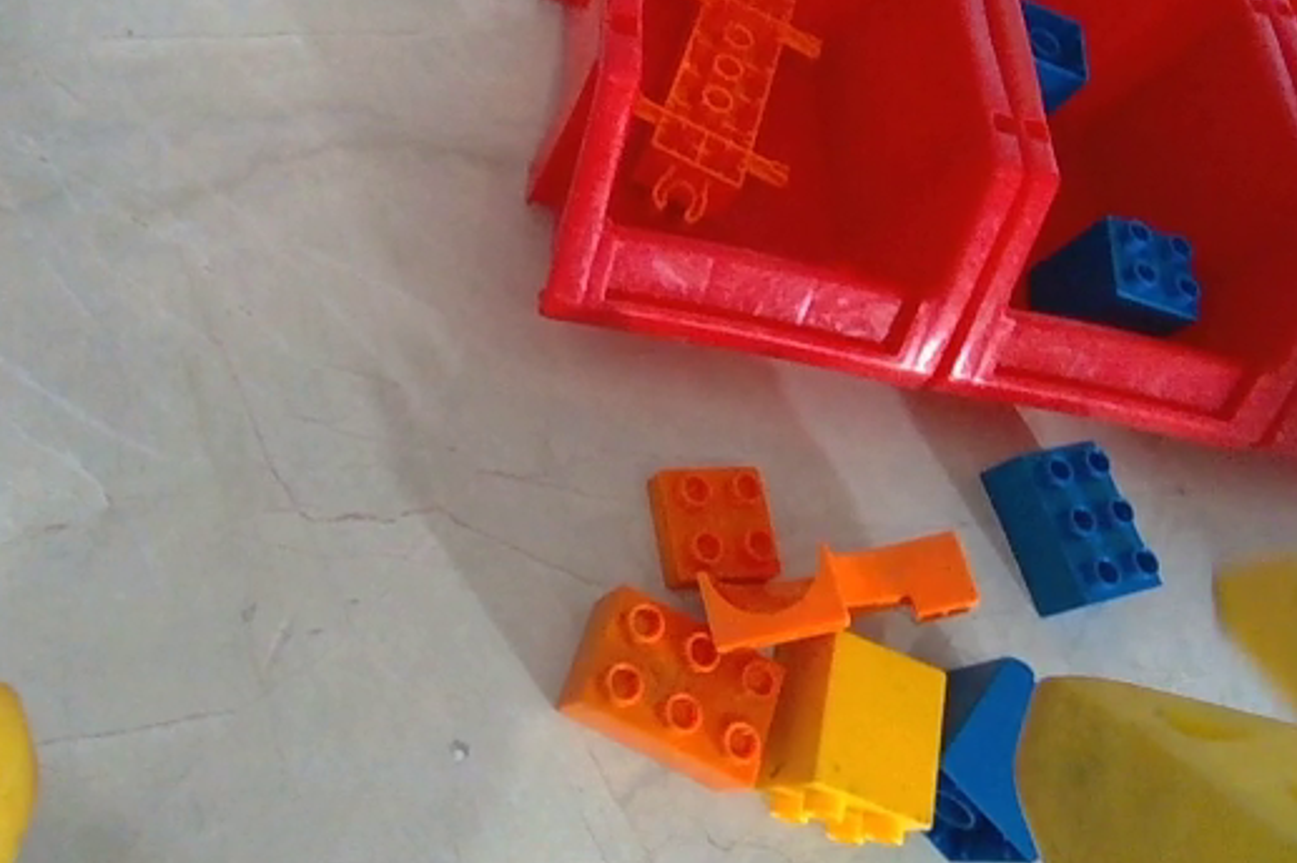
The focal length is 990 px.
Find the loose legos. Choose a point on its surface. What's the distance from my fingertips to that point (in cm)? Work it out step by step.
Where the fingertips would meet: pixel (523, 737), depth ~ 9.3 cm
Loose legos: pixel (683, 688), depth ~ 24.0 cm
Ahead = object depth - fingertip depth = 24.0 - 9.3 = 14.7 cm
Right of the fingertips ~ 4.0 cm
Down from the fingertips ~ 4.4 cm
Distance = sqrt(ahead**2 + right**2 + down**2) = sqrt(14.7**2 + 4.0**2 + 4.4**2) = 15.9 cm
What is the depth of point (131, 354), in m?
0.256
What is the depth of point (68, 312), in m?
0.256
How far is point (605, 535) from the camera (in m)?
0.272
